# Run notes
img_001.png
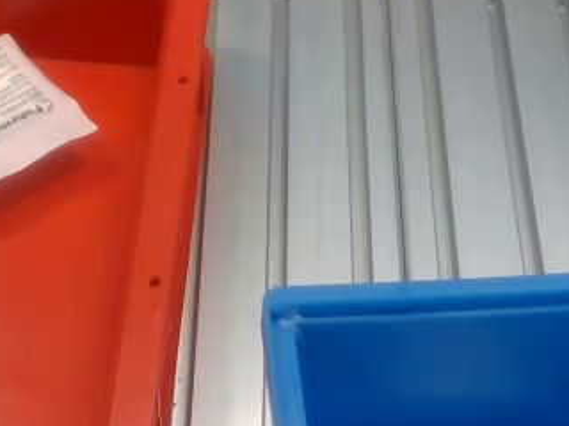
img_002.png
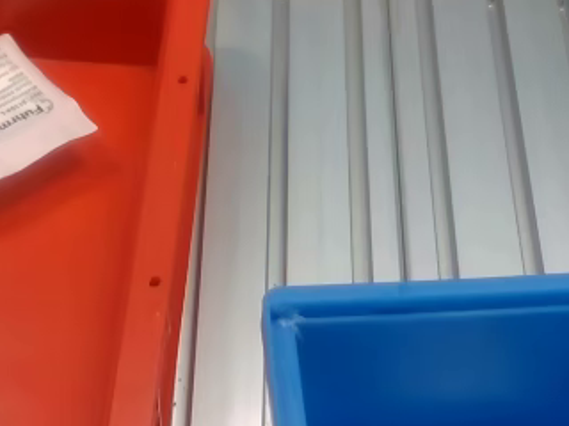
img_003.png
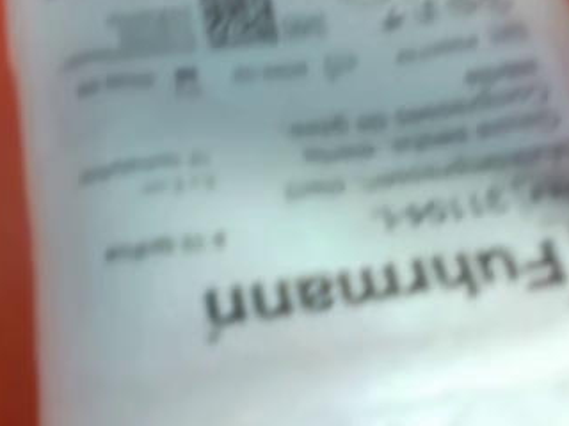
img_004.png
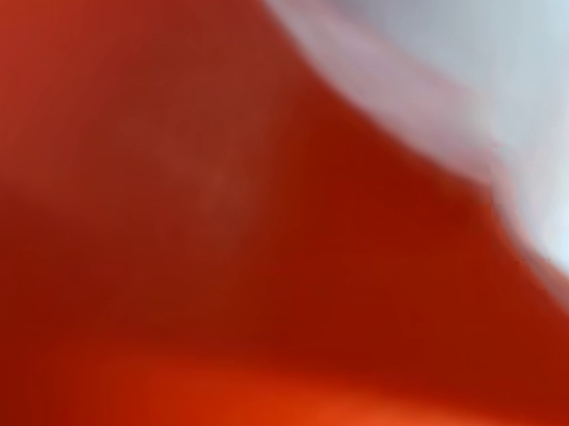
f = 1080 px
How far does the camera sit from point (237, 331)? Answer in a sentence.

The z-distance from the camera to point (237, 331) is 0.108 m.

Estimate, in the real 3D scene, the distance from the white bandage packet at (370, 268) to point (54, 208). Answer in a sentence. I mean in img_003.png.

Taking depth into account, the white bandage packet at (370, 268) and point (54, 208) are 0.034 m apart.

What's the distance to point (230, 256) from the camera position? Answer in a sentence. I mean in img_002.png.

The photo places point (230, 256) at a depth of 0.503 m.

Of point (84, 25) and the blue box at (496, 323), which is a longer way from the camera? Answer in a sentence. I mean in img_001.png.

Depth comparison of point (84, 25) and the blue box at (496, 323): the farther is point (84, 25).

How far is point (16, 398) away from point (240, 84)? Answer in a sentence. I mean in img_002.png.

The Euclidean distance from point (16, 398) to point (240, 84) measures 0.206 m.

